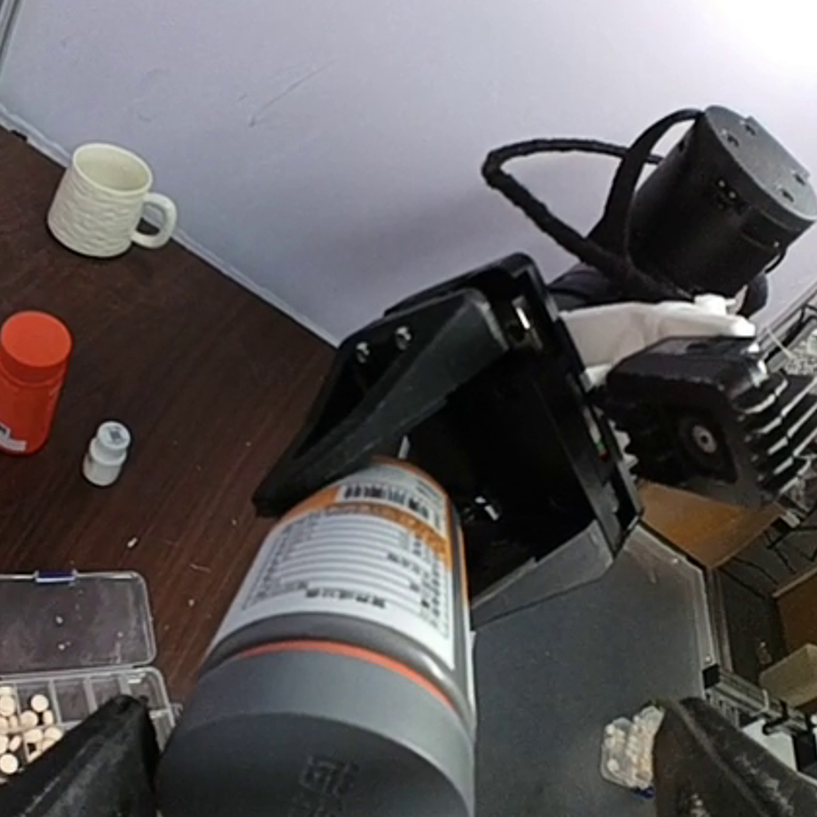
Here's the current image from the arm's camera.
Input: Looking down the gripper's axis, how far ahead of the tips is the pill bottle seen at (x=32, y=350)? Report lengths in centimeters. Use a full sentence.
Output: The fingertips would draw level with the pill bottle seen at (x=32, y=350) after a forward move of 30.5 cm.
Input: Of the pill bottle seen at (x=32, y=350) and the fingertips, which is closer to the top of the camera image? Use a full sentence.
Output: The pill bottle seen at (x=32, y=350) is closer to the top edge than the fingertips.
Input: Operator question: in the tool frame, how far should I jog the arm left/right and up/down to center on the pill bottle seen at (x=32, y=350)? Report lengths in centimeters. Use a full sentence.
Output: The sideways and vertical offset from the gripper's axis to the pill bottle seen at (x=32, y=350) is 25.3 cm to the left and 4.1 cm down.
